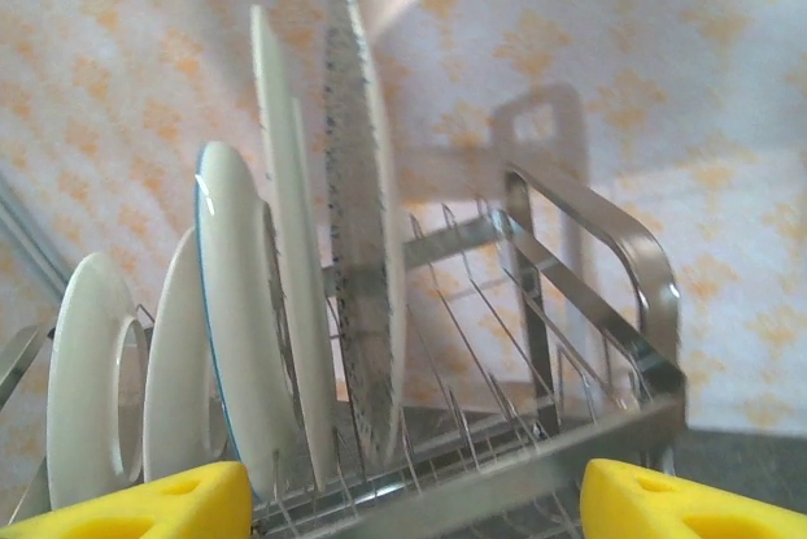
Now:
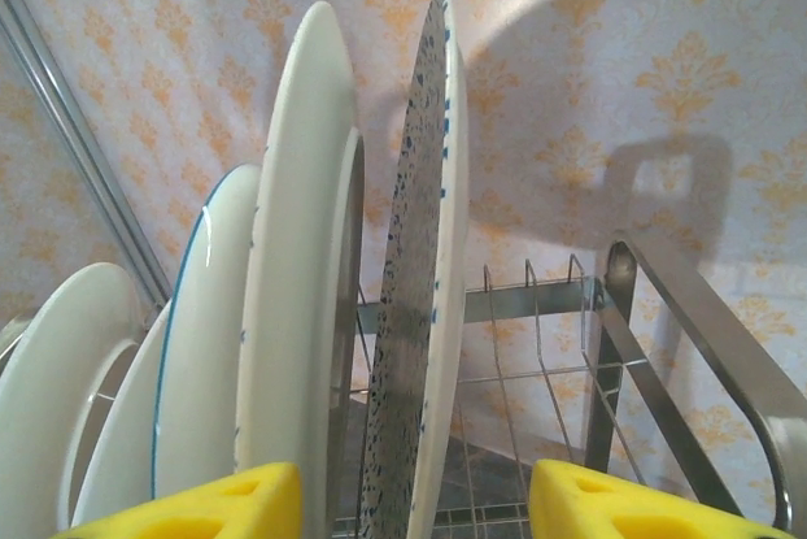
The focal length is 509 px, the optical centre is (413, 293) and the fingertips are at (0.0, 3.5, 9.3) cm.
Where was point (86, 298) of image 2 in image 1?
[98, 277]
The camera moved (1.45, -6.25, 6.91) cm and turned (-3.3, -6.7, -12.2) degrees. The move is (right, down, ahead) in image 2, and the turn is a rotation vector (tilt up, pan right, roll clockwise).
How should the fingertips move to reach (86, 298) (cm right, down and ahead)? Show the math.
Match in image 1: (98, 277)
Lens distortion: small
With the camera's turn undone = (98, 277) rotated by (3.3, 6.7, 12.2) degrees = (186, 193)
Shift in y = 193 − 298 = -105 px
Pixels from centre = 193 − 293 = -100 px
Depth = (focal length × move down − pixels from centre × move ahead) ÷ shift = (509 × (-6.25) − (-100) × 6.91) ÷ (-105) = (-3181.25 − (-691)) ÷ (-105) = -2490.25 ÷ (-105) = 23.7 cm
Right of the camera ≈ -15.4 cm
Down from the camera ≈ 0.2 cm
From the fingertips = (right, down, depth) − fingertips = (-15.4, 0.2, 23.7) − (0.0, 3.5, 9.3) = (-15.4, -3.3, 14.4) cm
Would closing now pinch that exact spot? no
